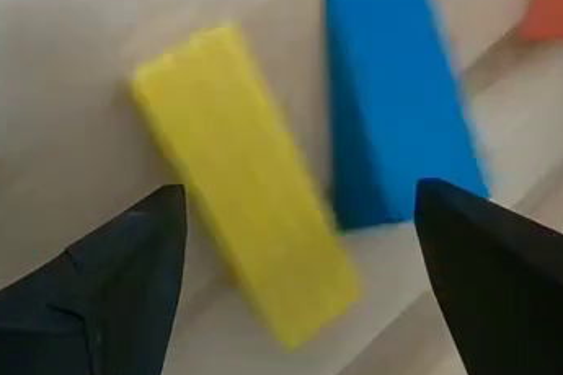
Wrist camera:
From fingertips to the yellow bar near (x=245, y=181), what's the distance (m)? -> 0.012
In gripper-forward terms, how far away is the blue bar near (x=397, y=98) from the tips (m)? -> 0.020
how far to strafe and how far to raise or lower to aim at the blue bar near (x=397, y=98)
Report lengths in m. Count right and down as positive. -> +0.025, -0.018
